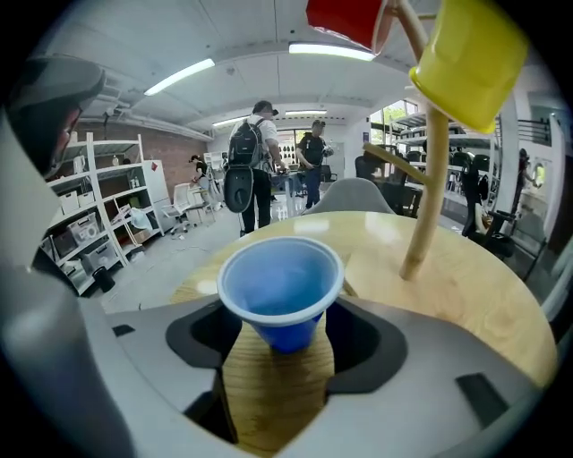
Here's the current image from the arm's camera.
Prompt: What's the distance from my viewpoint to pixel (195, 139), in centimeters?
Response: 433.3

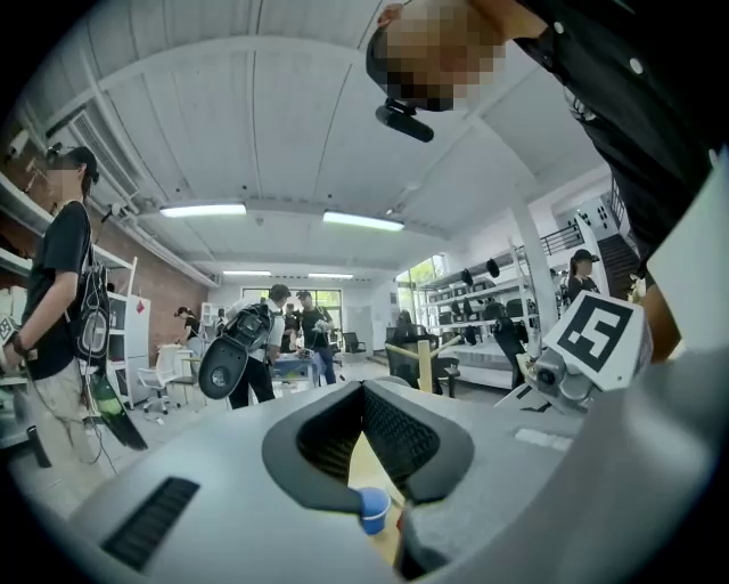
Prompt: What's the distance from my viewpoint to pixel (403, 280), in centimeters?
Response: 645.7

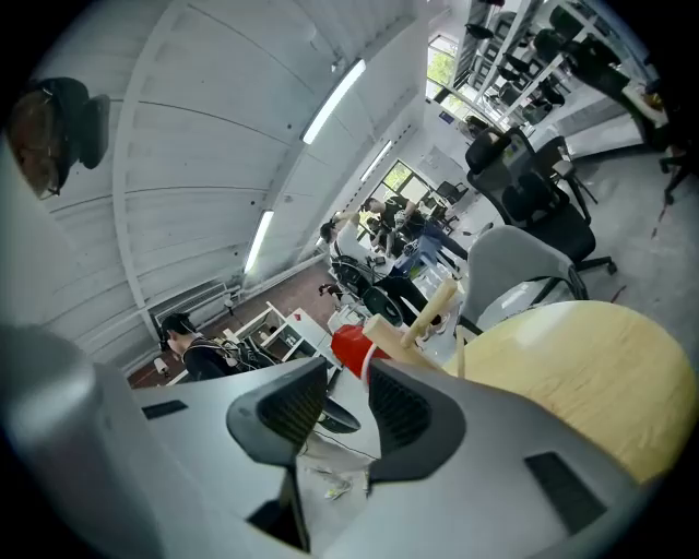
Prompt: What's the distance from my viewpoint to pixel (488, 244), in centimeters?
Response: 60.6

